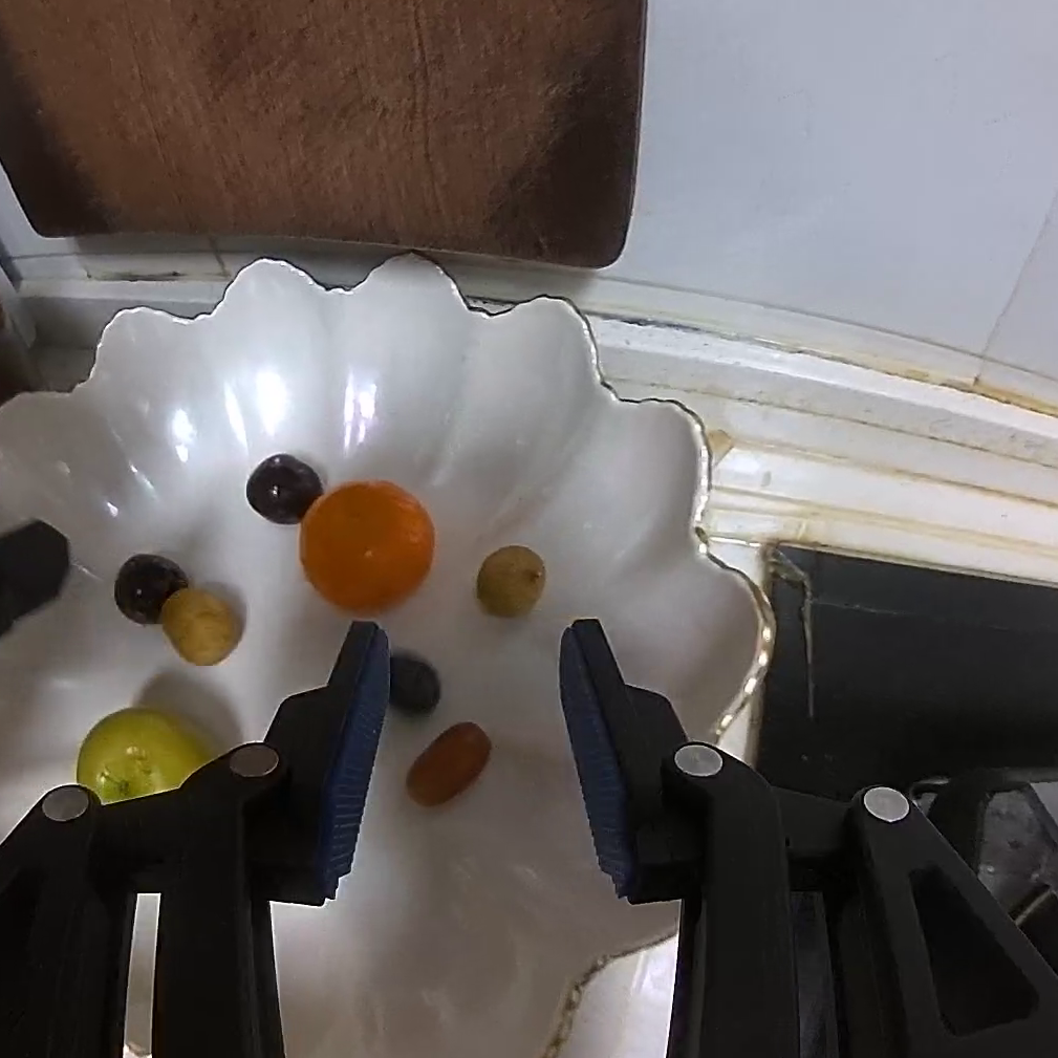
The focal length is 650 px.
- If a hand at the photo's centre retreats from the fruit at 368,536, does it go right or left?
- Right
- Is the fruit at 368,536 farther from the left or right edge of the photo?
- Right
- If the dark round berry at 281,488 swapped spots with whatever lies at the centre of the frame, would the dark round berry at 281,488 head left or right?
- Right
